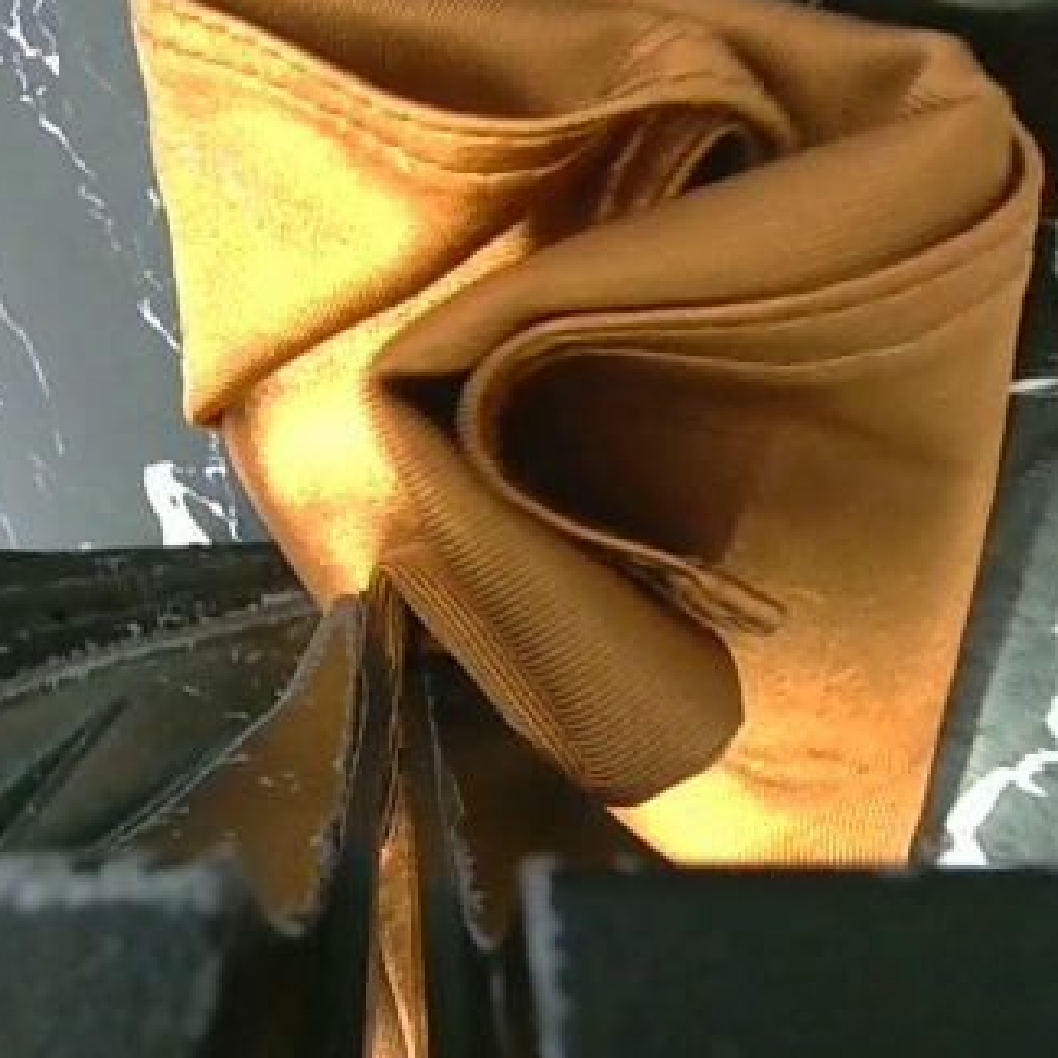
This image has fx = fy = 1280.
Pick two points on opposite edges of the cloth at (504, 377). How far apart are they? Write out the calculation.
Physical size ≈ 7.7 cm
Edge pixels: (182, 306), (994, 487)
Size in pixels = √((994 − 182)² + (487 − 306)²) = 832 px
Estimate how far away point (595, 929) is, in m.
0.032
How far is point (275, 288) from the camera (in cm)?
11.7
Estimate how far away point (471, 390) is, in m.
0.102
